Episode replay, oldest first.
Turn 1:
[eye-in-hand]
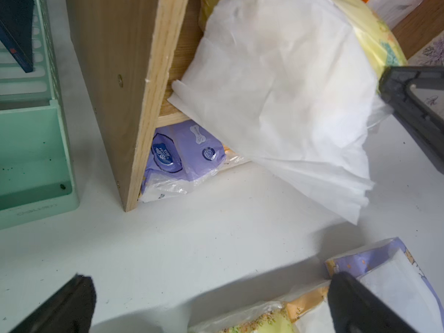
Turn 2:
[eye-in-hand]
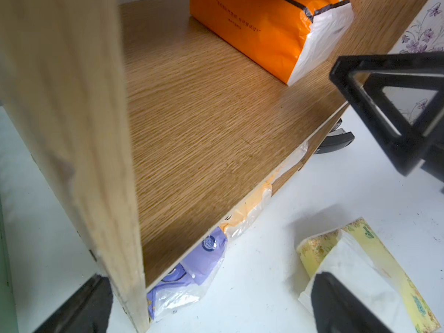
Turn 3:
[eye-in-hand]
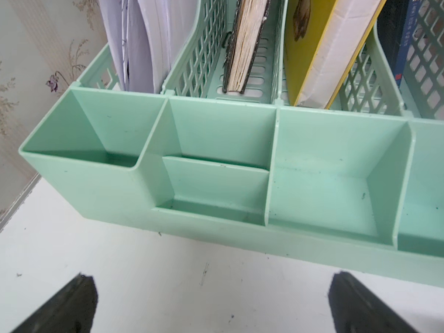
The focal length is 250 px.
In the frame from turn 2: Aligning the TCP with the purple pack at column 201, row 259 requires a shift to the left.
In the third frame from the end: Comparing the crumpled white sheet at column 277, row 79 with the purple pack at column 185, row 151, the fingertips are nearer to the crumpled white sheet.
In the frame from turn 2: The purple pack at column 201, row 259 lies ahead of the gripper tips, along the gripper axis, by 4.1 in.
